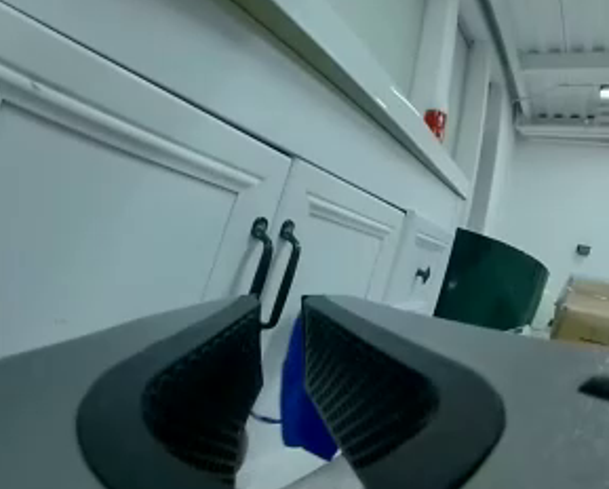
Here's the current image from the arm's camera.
**Find the depth of pixel (331, 144). Answer in cm. Number only.**
34.5

**pixel (464, 121) further from lens than pixel (20, 308)
Answer yes or no.**
yes

**Not the pixel distance, the real one: how far is pixel (414, 243) from pixel (464, 121)? Answer in cm. Number only.**
246.9

**how far between pixel (334, 207) and pixel (20, 308)
Answer in cm. Number only.**
31.6

**Determine whether pixel (334, 207) is positioned at a distance of less than 83cm from the camera. Answer yes or no.**
yes

**How far into the scene is pixel (414, 243), counting from the camera? Answer in cm. Number only.**
58.1

**From the camera, how far is pixel (329, 68)? Answer in cm. Number only.**
28.4

**Depth to pixel (102, 357), please. Answer in cm. Number only.**
7.3

